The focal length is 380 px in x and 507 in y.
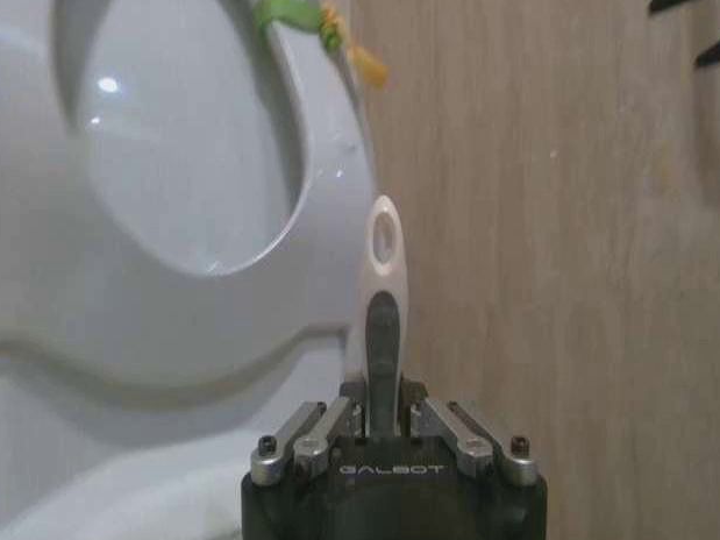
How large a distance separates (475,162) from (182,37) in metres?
0.50

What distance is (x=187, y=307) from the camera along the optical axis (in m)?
0.30

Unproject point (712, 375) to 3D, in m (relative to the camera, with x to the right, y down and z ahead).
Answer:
(0.428, 0.096, 0.441)

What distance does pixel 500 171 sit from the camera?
655mm

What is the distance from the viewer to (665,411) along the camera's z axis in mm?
471

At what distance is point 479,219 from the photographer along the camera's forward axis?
681 millimetres

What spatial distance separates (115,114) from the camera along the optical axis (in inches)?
13.51

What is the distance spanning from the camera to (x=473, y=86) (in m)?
0.71

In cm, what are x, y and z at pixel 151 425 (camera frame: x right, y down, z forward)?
(-17.0, 9.5, 30.7)

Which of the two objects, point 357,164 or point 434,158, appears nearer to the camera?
point 357,164

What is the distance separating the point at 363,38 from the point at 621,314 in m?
0.75

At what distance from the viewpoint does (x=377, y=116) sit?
2.958 feet

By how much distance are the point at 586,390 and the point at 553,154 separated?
0.28 metres

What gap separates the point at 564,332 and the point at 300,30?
491 millimetres

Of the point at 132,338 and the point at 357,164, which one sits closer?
the point at 132,338

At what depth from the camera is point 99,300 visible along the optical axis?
0.26 metres

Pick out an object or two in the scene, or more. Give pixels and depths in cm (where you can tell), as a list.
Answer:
- lid [166, 165]: 36.3 cm
- handle [384, 253]

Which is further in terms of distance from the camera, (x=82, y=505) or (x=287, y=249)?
(x=287, y=249)
